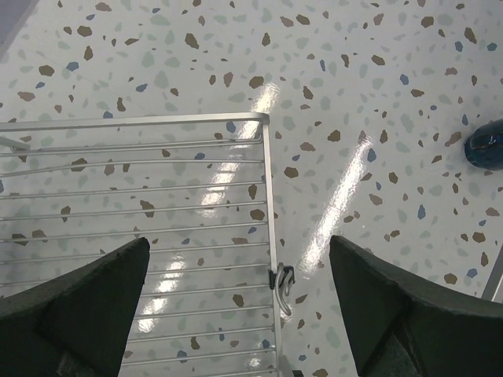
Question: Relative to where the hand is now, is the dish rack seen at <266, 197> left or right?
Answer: Right

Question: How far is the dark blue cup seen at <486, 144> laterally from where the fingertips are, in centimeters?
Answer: Right 30 cm

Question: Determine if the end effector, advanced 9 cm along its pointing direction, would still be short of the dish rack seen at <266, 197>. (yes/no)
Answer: Yes

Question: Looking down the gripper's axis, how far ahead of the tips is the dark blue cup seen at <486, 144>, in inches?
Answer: 8 in

